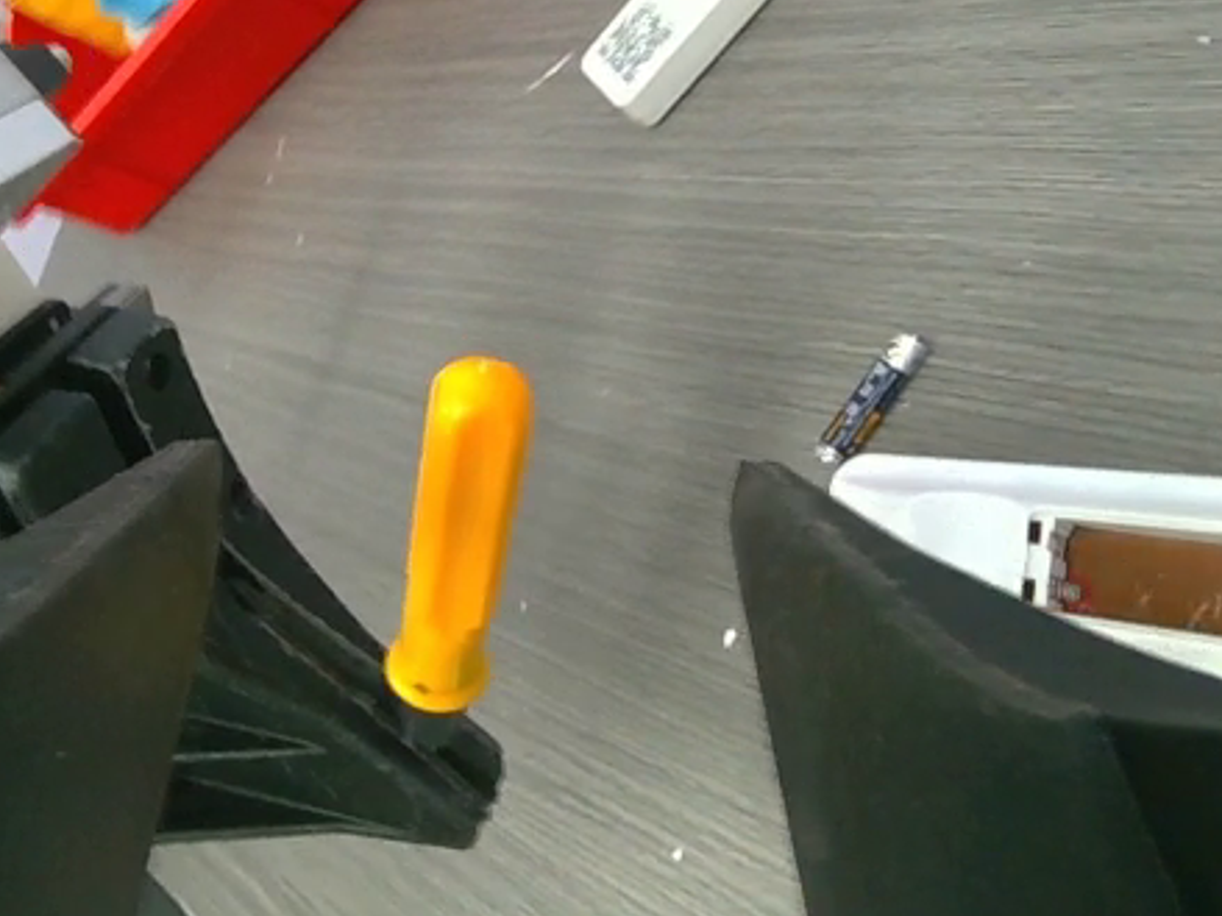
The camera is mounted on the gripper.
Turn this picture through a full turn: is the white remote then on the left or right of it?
right
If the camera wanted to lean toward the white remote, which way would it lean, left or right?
right
